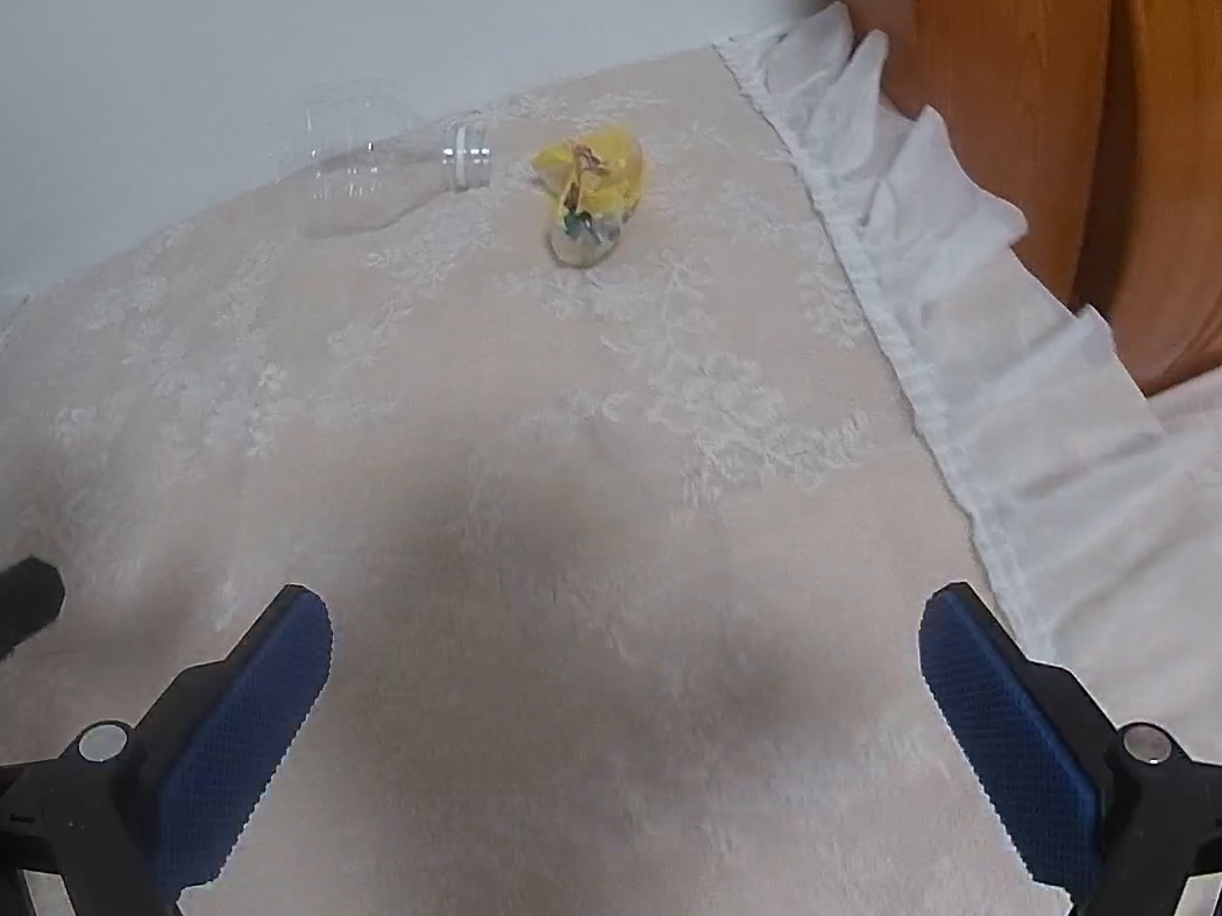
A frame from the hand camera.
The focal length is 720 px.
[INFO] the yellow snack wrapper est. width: 4.0 cm.
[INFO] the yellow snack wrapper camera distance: 30.1 cm.
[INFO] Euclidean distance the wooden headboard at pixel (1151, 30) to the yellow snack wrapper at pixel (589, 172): 33.0 cm.
